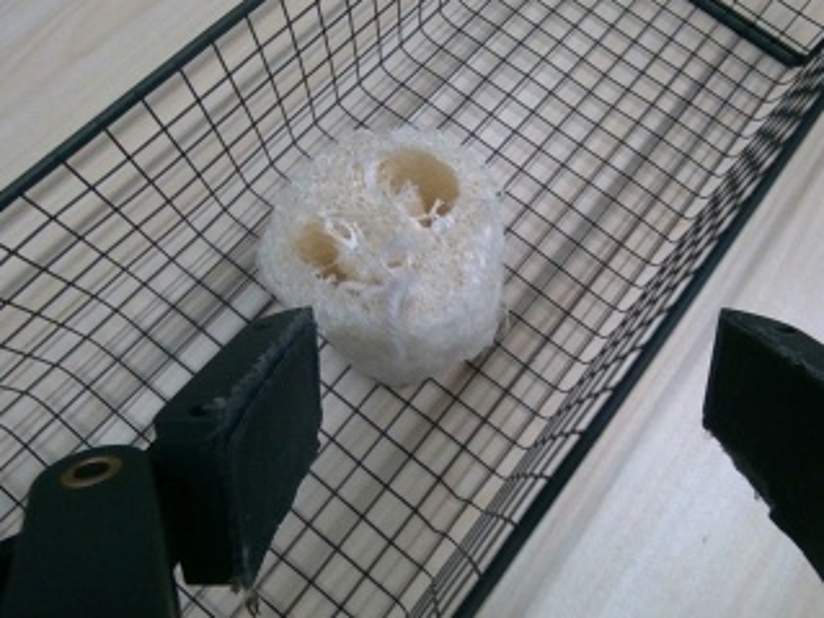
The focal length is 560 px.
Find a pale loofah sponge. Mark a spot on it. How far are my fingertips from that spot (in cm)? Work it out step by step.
Where the fingertips would meet: pixel (512, 345), depth: about 11.4 cm
Pale loofah sponge: pixel (383, 239), depth: about 13.2 cm
Forward = object depth - fingertip depth = 13.2 - 11.4 = 1.8 cm
Right of the fingertips: about -2.9 cm
Down from the fingertips: about -2.4 cm
Total distance = sqrt(forward^2 + right^2 + down^2) = sqrt(1.8^2 + (-2.9)^2 + (-2.4)^2) = 4.2 cm
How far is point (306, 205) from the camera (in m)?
0.138
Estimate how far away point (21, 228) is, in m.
0.211
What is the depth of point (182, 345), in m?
0.203
